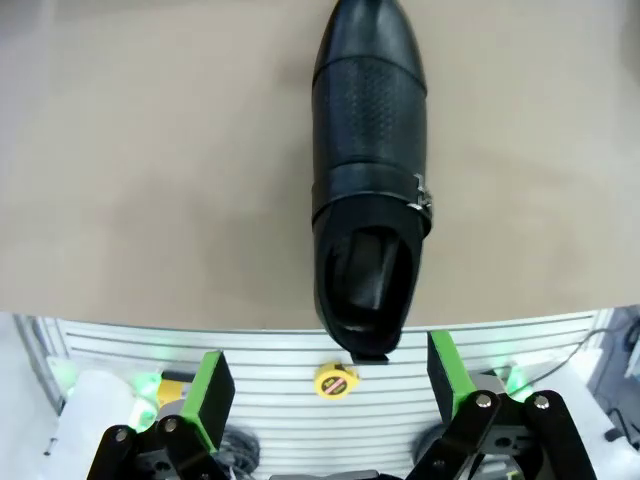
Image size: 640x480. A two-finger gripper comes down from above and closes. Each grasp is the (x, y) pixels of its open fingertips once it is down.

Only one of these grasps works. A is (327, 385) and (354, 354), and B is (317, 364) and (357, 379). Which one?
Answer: B

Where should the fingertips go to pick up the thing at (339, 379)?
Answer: [[307, 380], [364, 373]]

